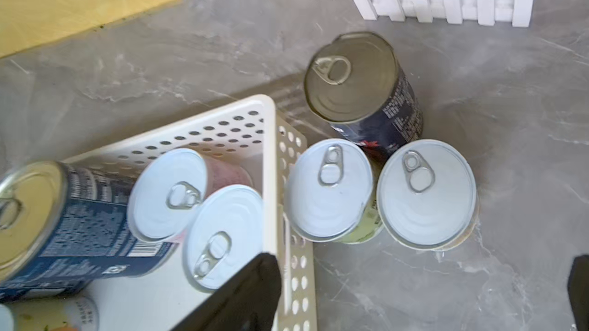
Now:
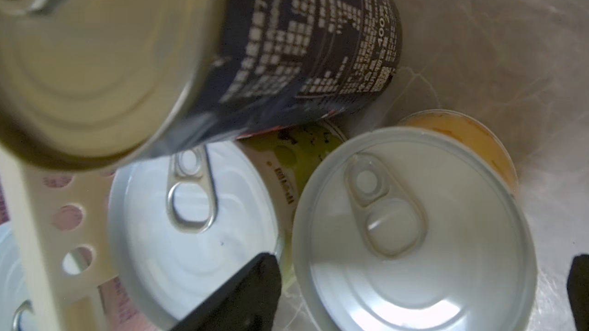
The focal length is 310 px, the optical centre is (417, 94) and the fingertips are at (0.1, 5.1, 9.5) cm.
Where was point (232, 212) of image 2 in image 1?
[349, 178]
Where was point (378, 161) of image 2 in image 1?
[417, 154]
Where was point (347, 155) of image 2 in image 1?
[405, 151]
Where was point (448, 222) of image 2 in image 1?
[443, 177]
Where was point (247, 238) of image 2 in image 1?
[354, 192]
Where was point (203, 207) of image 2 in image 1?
[335, 176]
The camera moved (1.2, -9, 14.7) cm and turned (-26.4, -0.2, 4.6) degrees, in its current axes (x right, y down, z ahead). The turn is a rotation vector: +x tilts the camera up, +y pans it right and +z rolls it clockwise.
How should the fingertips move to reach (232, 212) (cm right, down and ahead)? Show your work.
Same point in image 1: (349, 178)
Lens distortion: small
With the camera's turn undone = (349, 178) rotated by (26.4, 0.2, -4.6) degrees = (353, 38)
Shift in y = 38 − 212 = -174 px
Pixels from centre = 38 − 94 = -56 px
Depth = (focal length × move down − pixels from centre × move ahead) / shift = (310 × (-9) − (-56) × 14.7) / (-174) = (-2790 − (-823.2)) / (-174) = -1966.8 / (-174) = 11.3 cm
Right of the camera ≈ -6.8 cm
Down from the camera ≈ 4.0 cm
Offset = (right, down, depth) − fingertips = (-6.8, 4.0, 11.3) − (0.1, 5.1, 9.5) = (-6.9, -1.1, 1.8) cm
Between the fingers? no
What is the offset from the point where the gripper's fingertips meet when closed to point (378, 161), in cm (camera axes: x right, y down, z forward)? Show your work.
Same point in image 1: (417, 154)
Lens distortion: small
With the camera's turn undone = (417, 154) rotated by (26.4, 0.2, -4.6) degrees = (417, 8)
Shift in y = 8 − 161 = -153 px
Pixels from centre = 8 − 94 = -86 px
Depth = (focal length × move down − pixels from centre × move ahead) / shift = (310 × (-9) − (-86) × 14.7) / (-153) = (-2790 − (-1264.2)) / (-153) = -1525.8 / (-153) = 10.0 cm
Right of the camera ≈ -1.3 cm
Down from the camera ≈ 2.0 cm
Offset = (right, down, depth) − fingertips = (-1.3, 2.0, 10.0) − (0.1, 5.1, 9.5) = (-1.4, -3.1, 0.5) cm
Between the fingers? no
